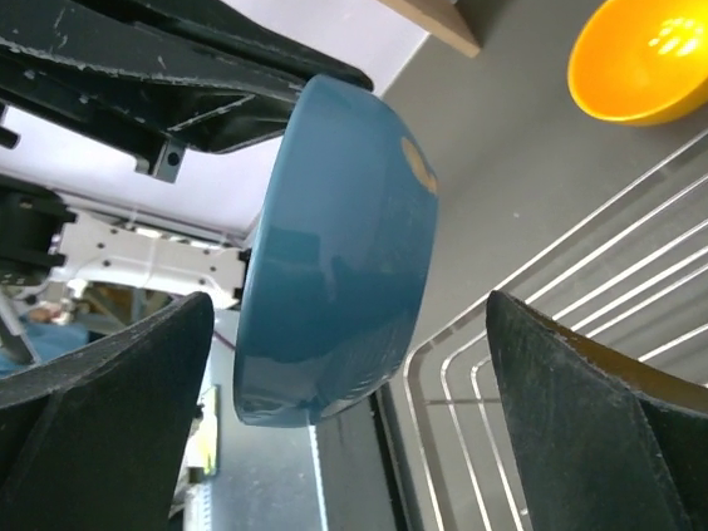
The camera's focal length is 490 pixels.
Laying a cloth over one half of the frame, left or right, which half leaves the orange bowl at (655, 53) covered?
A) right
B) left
A)
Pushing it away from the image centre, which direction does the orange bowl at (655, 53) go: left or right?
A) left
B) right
B)
